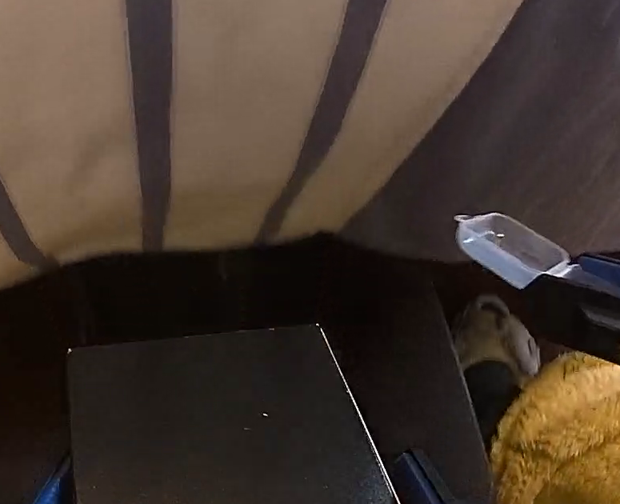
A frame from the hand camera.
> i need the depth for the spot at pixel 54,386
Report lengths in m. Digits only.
0.375
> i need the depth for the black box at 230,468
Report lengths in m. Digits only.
0.096
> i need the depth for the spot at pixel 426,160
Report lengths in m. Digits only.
0.187
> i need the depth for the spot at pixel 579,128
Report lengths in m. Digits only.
0.173
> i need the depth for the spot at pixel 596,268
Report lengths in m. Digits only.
0.145
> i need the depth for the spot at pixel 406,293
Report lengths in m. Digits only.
0.273
